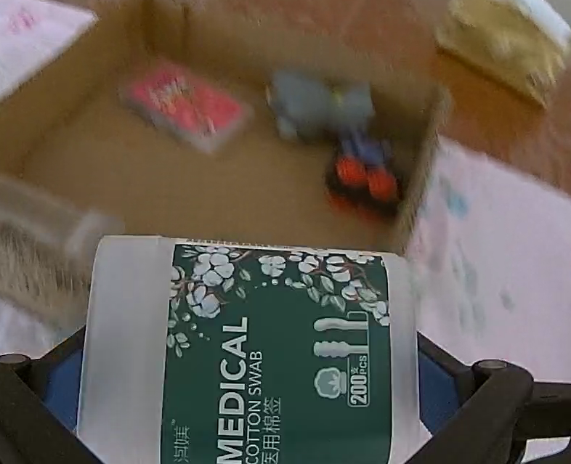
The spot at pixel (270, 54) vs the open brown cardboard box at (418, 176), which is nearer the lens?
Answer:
The open brown cardboard box at (418, 176)
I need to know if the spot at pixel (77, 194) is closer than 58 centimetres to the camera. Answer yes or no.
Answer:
Yes
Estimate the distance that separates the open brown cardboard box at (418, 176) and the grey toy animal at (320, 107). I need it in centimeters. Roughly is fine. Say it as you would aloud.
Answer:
Nine centimetres
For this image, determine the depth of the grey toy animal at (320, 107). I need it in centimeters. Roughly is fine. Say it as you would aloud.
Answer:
Thirty-six centimetres
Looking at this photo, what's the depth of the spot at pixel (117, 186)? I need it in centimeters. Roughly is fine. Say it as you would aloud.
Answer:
Thirty-four centimetres
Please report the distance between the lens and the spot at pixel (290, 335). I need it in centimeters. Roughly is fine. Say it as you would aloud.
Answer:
Twelve centimetres
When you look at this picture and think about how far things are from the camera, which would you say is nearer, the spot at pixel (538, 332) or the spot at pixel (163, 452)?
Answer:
The spot at pixel (163, 452)
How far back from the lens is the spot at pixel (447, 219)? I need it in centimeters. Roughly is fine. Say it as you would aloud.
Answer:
Thirty-eight centimetres
